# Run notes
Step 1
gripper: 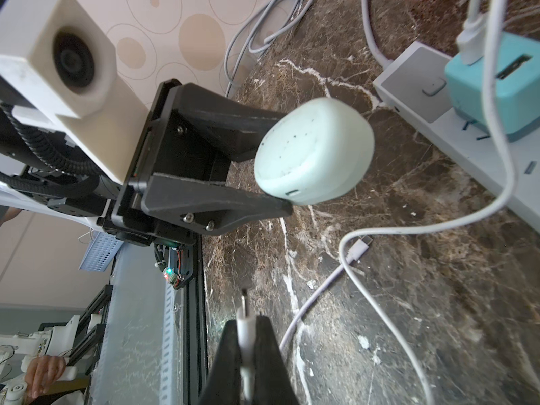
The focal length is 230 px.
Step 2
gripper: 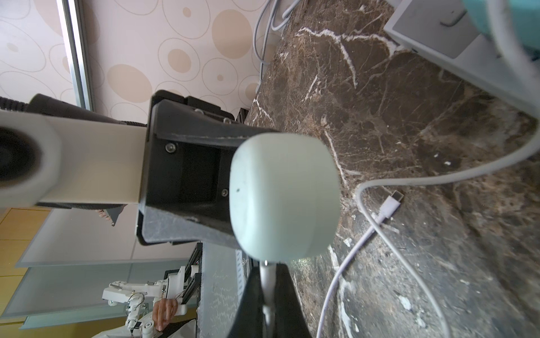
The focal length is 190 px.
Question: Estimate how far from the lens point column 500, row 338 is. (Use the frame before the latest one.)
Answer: 14.8 cm

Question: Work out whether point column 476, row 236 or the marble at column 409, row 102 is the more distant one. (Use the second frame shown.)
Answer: the marble at column 409, row 102

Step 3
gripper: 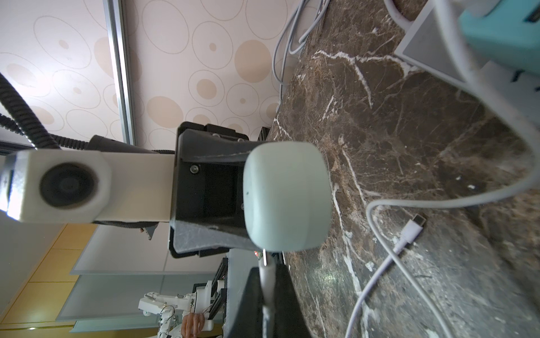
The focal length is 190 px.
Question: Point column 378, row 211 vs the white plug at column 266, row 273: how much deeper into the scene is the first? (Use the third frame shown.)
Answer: 11.8 cm

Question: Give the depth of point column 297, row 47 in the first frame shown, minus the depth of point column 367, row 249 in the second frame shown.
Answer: 21.6 cm

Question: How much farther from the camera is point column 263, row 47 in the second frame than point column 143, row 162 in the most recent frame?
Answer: 37.2 cm

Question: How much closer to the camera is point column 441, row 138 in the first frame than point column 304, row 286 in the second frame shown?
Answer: 7.1 cm

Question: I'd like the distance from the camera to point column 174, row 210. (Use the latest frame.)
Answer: 14.1 cm

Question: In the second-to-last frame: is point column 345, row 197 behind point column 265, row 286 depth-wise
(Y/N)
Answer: Y

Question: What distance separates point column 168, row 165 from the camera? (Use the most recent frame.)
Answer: 15.2 cm

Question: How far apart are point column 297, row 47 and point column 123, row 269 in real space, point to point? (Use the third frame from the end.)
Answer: 74.7 cm

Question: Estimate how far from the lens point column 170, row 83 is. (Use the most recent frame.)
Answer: 54.9 cm

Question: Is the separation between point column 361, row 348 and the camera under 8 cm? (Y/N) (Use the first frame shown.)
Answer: N

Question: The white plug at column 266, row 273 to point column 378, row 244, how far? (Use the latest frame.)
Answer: 16.2 cm

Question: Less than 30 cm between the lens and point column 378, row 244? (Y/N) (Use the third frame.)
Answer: Y

